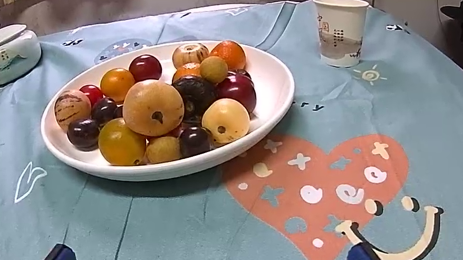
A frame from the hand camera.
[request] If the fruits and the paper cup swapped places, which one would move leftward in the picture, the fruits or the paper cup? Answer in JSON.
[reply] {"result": "the paper cup"}
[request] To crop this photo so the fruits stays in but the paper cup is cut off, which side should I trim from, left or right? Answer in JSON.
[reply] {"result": "right"}
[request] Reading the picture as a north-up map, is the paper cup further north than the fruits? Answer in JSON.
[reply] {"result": "yes"}
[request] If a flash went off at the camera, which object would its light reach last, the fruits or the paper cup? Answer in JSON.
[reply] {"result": "the paper cup"}
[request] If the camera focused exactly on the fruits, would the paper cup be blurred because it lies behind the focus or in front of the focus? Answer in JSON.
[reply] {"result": "behind the focus"}
